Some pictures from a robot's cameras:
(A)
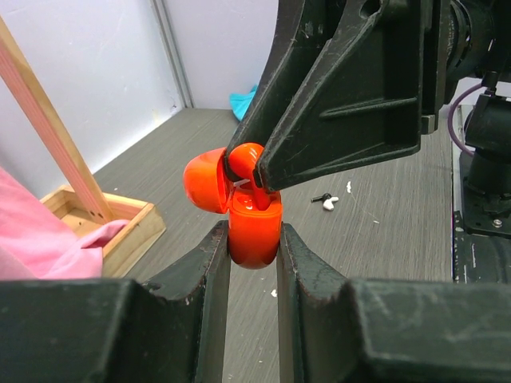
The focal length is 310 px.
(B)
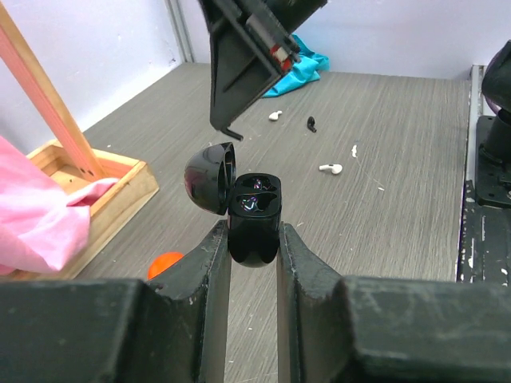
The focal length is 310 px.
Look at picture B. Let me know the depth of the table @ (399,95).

It's roughly 59.4 centimeters from the lens.

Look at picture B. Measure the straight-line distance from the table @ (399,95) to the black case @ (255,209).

The distance is about 58.2 centimeters.

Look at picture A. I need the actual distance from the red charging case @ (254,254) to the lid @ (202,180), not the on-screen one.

It's about 3.4 centimeters.

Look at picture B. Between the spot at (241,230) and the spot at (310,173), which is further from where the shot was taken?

Probably the spot at (310,173).

